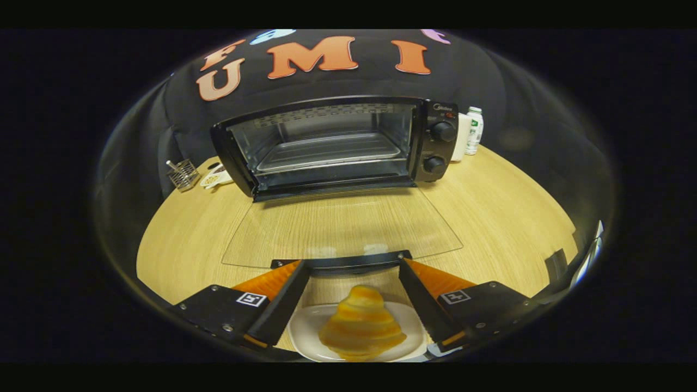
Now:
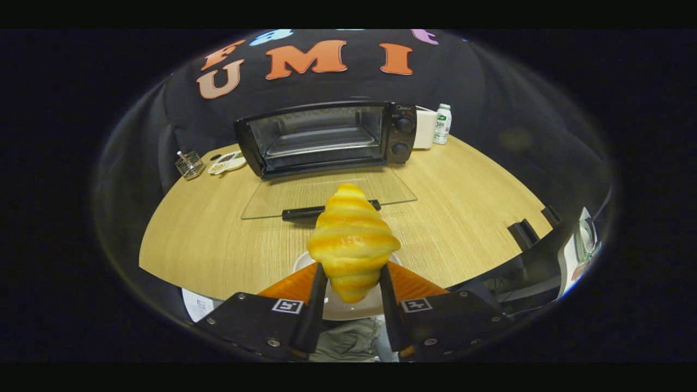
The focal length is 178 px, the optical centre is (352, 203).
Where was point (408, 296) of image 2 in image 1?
on the gripper
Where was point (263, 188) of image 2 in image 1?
[254, 213]
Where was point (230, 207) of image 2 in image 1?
[217, 234]
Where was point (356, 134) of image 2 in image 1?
[374, 142]
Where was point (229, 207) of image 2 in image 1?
[216, 234]
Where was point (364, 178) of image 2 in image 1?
[385, 202]
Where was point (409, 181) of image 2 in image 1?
[443, 207]
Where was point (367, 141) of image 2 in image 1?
[391, 153]
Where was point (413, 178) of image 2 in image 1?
[448, 203]
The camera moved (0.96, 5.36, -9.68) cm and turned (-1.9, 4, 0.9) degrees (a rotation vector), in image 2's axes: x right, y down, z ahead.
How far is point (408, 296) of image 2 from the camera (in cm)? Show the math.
In image 1: it moves with the camera, so can't triangulate
Depth ≈ 8.3 cm
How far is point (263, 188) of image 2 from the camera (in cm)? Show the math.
In image 1: (254, 213)
Lens distortion: too large to triangulate
Depth ≈ 38.3 cm
